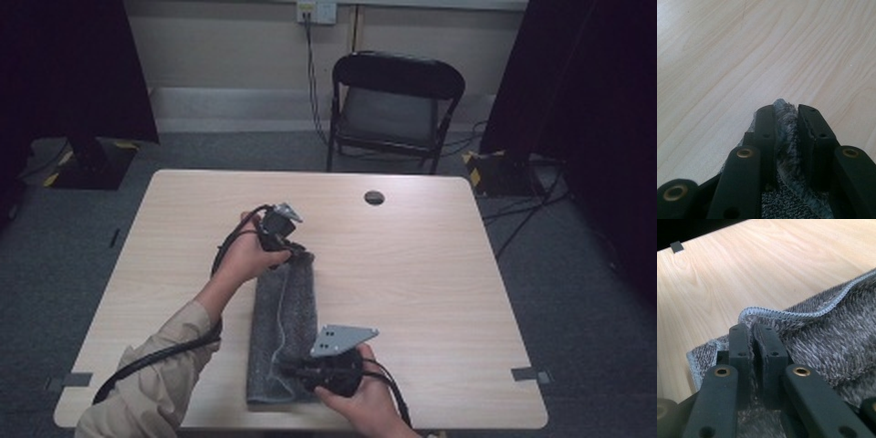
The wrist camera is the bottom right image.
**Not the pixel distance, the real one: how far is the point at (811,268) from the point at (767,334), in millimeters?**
That's roughly 210 millimeters.

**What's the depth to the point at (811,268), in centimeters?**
27.8 centimeters or so.

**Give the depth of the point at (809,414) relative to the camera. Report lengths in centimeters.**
About 5.3 centimeters.

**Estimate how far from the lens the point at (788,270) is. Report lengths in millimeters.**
Its depth is about 280 millimeters.

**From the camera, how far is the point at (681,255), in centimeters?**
The camera is 34.7 centimeters from the point at (681,255).

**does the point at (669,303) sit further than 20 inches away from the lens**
No.

